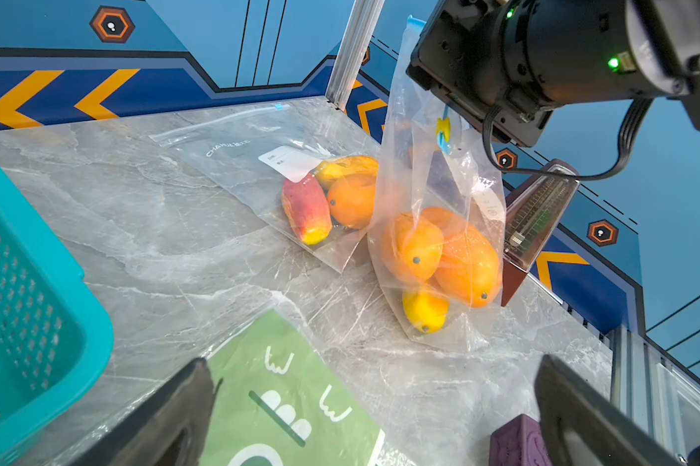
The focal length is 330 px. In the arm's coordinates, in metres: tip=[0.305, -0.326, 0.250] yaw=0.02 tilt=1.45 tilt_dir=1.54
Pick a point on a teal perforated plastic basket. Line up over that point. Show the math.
Teal perforated plastic basket: at (10, 325)
Where the gripper would land: below the picture
Error right in the picture ≈ -0.183 m
Error up in the picture ≈ 0.085 m
Picture right, in the arm's axes = (cos(yaw), sin(yaw)) = (cos(0.02), sin(0.02)) = (1.000, 0.020)
Picture up, in the arm's axes = (-sin(yaw), cos(yaw)) = (-0.020, 1.000)
Move = error right · picture right + error up · picture up = -0.183 · (1.000, 0.020) + 0.085 · (-0.020, 1.000) = (-0.185, 0.081) m
New position = tip + move = (0.305, -0.326) + (-0.185, 0.081) = (0.120, -0.245) m
Distance to move = √((-0.185)² + 0.081²) = 0.202 m
Lined up before moving (within 0.02 m)? 0.202 ≥ 0.02, so no
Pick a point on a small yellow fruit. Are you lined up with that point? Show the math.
Small yellow fruit: at (424, 307)
Where the gripper would land: below the picture
Error right in the picture ≈ 0.139 m
Error up in the picture ≈ 0.189 m
Picture right, in the arm's axes = (cos(yaw), sin(yaw)) = (cos(0.02), sin(0.02)) = (1.000, 0.020)
Picture up, in the arm's axes = (-sin(yaw), cos(yaw)) = (-0.020, 1.000)
Move = error right · picture right + error up · picture up = 0.139 · (1.000, 0.020) + 0.189 · (-0.020, 1.000) = (0.135, 0.192) m
New position = tip + move = (0.305, -0.326) + (0.135, 0.192) = (0.440, -0.134) m
Distance to move = √(0.135² + 0.192²) = 0.235 m
Lined up (within 0.02 m)? 0.235 ≥ 0.02, so no
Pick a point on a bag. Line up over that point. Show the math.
Bag: at (437, 224)
Where the gripper would land: below the picture
Error right in the picture ≈ 0.111 m
Error up in the picture ≈ 0.216 m
Picture right, in the arm's axes = (cos(yaw), sin(yaw)) = (cos(0.02), sin(0.02)) = (1.000, 0.020)
Picture up, in the arm's axes = (-sin(yaw), cos(yaw)) = (-0.020, 1.000)
Move = error right · picture right + error up · picture up = 0.111 · (1.000, 0.020) + 0.216 · (-0.020, 1.000) = (0.107, 0.218) m
New position = tip + move = (0.305, -0.326) + (0.107, 0.218) = (0.412, -0.108) m
Distance to move = √(0.107² + 0.218²) = 0.243 m
Lined up before moving (within 0.02 m)? 0.243 ≥ 0.02, so no
